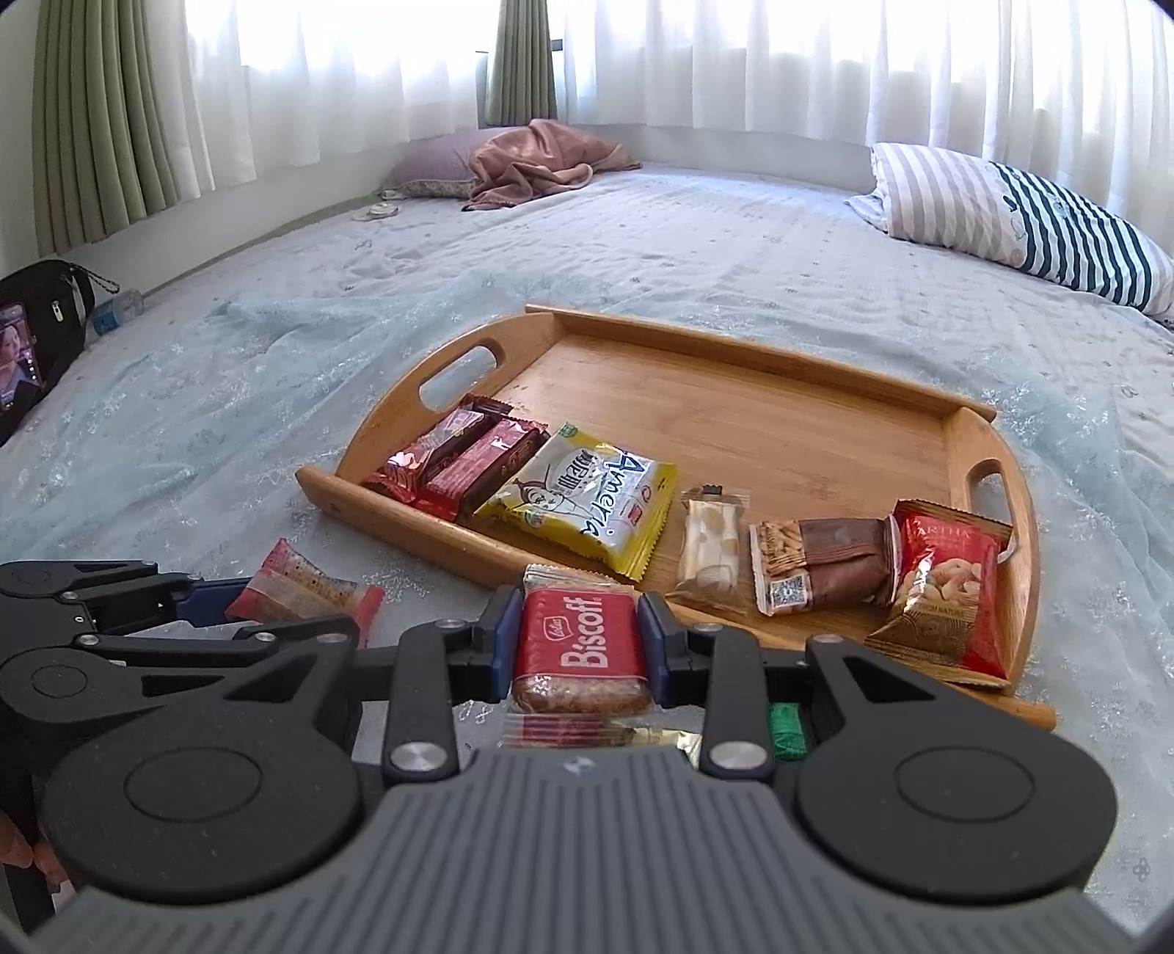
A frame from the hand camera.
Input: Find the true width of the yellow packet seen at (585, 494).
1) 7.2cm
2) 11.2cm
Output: 1) 7.2cm
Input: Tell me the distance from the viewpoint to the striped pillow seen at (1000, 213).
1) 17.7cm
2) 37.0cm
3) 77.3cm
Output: 3) 77.3cm
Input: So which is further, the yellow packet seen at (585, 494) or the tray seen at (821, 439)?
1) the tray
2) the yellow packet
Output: 1) the tray
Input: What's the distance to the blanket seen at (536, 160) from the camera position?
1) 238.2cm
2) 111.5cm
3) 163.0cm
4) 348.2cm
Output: 2) 111.5cm
